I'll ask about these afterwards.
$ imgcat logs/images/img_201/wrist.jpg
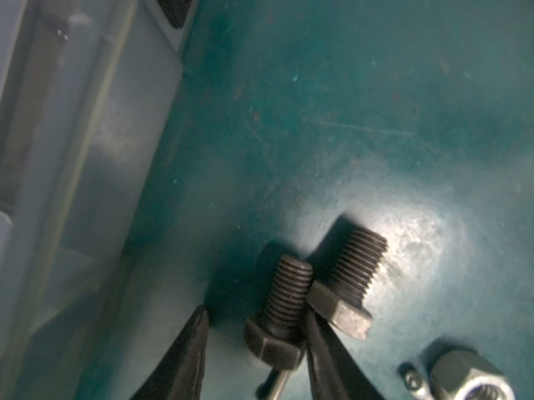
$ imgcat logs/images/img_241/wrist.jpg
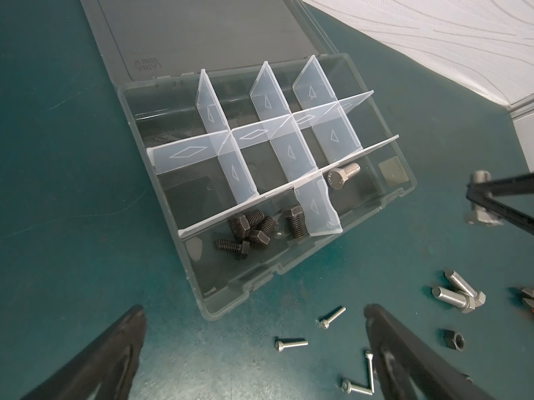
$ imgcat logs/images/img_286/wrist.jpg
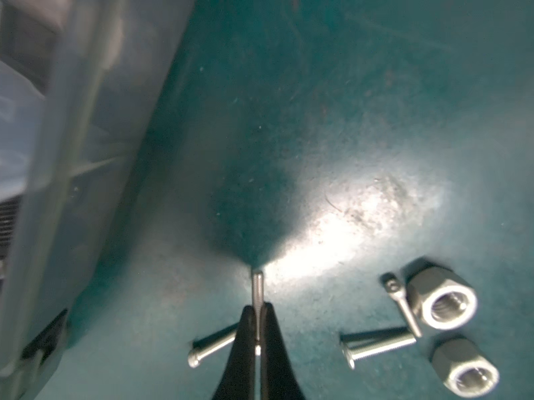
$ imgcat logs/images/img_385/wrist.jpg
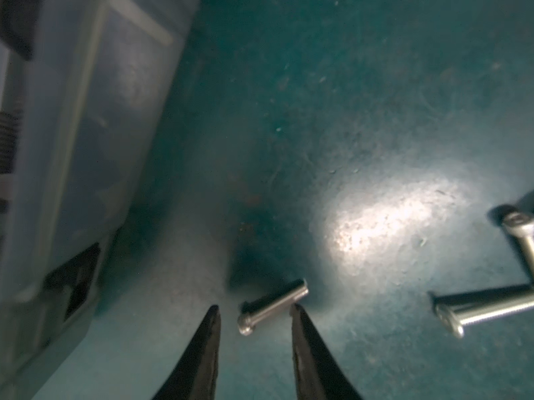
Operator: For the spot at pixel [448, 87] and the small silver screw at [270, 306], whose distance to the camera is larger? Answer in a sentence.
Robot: Of the spot at pixel [448, 87] and the small silver screw at [270, 306], the one farther from the camera is the small silver screw at [270, 306].
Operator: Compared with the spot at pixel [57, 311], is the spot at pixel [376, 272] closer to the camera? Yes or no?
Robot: no
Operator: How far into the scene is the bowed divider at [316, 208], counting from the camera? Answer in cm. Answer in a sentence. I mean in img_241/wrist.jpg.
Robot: The range from the camera to the bowed divider at [316, 208] is 24.3 centimetres.
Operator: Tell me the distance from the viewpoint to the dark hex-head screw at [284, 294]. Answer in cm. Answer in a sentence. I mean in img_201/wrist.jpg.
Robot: Measured from the camera, the dark hex-head screw at [284, 294] is 8.5 centimetres away.
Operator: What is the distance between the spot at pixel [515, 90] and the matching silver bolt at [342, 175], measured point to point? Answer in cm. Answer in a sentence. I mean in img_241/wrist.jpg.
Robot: The distance separating the spot at pixel [515, 90] and the matching silver bolt at [342, 175] is roughly 60.7 centimetres.
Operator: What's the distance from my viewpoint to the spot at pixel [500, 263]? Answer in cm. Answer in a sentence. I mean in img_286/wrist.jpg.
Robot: Looking through the camera, the spot at pixel [500, 263] is about 11.3 centimetres away.
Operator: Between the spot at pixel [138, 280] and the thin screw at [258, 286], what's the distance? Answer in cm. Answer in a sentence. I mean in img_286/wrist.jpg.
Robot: Between the spot at pixel [138, 280] and the thin screw at [258, 286], the distance is 6.3 centimetres.
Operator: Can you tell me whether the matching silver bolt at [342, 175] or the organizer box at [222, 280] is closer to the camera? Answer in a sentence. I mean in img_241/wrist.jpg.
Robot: Between the organizer box at [222, 280] and the matching silver bolt at [342, 175], the nearer to the camera turns out to be the organizer box.
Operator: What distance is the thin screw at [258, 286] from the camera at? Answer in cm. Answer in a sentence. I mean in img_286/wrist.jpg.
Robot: From the look of it, the thin screw at [258, 286] is 10.9 centimetres from the camera.
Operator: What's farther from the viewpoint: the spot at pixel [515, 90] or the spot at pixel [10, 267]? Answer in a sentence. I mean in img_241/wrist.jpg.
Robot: Of the spot at pixel [515, 90] and the spot at pixel [10, 267], the more remote from the camera is the spot at pixel [515, 90].
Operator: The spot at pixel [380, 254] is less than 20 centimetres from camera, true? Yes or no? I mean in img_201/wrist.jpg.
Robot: yes
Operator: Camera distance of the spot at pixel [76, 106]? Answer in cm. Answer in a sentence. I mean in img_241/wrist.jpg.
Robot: From the look of it, the spot at pixel [76, 106] is 20.3 centimetres from the camera.
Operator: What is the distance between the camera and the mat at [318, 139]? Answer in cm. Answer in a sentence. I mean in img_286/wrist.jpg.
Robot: Along the camera's viewing axis, the mat at [318, 139] is 9.2 centimetres out.
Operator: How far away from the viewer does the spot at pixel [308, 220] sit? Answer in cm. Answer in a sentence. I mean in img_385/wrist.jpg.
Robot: Seen from the camera, the spot at pixel [308, 220] lies at a depth of 9.3 centimetres.
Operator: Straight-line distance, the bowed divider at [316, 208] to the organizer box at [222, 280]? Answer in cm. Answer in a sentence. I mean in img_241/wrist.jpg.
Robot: The real-world distance between the bowed divider at [316, 208] and the organizer box at [222, 280] is approximately 11.9 centimetres.
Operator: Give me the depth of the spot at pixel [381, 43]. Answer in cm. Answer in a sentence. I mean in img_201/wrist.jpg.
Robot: The depth of the spot at pixel [381, 43] is 8.3 centimetres.
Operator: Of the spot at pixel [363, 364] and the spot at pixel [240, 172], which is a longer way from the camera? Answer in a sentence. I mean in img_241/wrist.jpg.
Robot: From the camera's viewpoint, the farther of the spot at pixel [363, 364] and the spot at pixel [240, 172] is the spot at pixel [363, 364].
